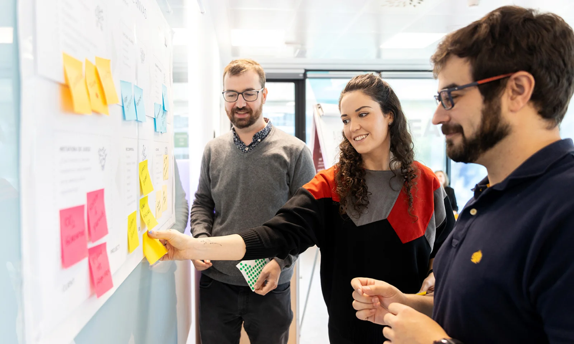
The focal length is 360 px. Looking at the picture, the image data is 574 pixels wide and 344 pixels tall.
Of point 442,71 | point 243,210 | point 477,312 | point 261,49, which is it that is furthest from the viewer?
point 261,49

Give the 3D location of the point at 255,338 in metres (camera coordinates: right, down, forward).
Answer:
(-0.14, 0.73, 1.58)

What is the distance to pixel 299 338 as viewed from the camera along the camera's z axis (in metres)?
2.69

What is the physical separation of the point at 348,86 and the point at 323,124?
7.56 feet

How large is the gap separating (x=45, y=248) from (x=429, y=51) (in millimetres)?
5374

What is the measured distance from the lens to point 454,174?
21.9ft

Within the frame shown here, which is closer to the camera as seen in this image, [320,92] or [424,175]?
[424,175]

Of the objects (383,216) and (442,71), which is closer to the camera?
(442,71)

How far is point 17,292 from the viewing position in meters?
0.42

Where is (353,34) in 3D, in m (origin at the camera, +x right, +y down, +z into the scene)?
(0.78, -1.60, 4.20)

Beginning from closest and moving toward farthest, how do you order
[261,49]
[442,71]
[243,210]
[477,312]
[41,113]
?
[41,113] < [477,312] < [442,71] < [243,210] < [261,49]

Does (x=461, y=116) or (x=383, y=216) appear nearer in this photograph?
(x=461, y=116)

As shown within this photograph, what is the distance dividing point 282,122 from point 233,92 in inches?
190

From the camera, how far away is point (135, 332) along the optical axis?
0.93 m

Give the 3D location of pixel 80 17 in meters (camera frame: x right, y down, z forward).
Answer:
(-0.33, -0.25, 0.57)

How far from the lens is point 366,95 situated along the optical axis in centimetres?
130

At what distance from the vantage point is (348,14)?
3525 mm

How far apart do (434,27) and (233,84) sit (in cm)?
328

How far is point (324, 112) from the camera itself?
369 cm

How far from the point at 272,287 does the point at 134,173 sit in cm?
76

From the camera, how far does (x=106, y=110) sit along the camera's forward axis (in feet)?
2.18

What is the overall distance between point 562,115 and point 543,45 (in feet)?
0.48

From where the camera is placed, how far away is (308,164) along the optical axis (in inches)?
63.2
